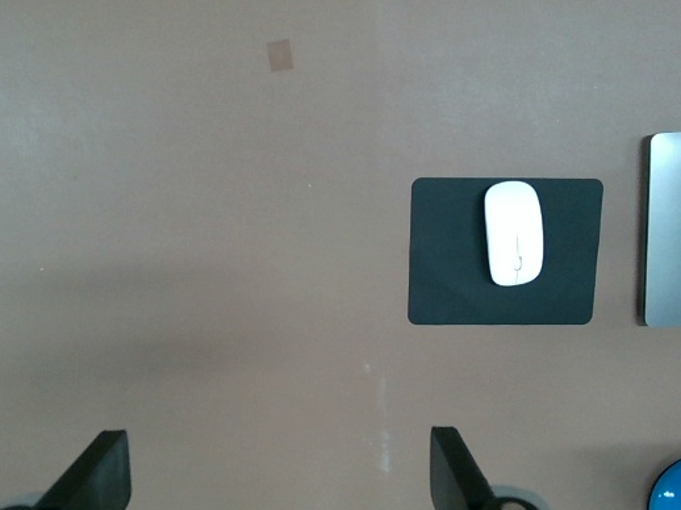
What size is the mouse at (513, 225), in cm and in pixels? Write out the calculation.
Actual size ≈ 10.9 cm
Edge pixels: (510, 180), (518, 284)
Apparent size = √((518 - 510)² + (284 - 180)²) = 104 px
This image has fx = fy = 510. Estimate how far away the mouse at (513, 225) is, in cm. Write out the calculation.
Depth = focal length × actual size / apparent size = 510 × 10.9 / 104 = 53.5 cm
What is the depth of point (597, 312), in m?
0.56
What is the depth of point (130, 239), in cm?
55.0
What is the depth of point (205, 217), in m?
0.55
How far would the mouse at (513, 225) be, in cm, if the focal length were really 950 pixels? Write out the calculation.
Depth = focal length × actual size / apparent size = 950 × 10.9 / 104 = 99.6 cm
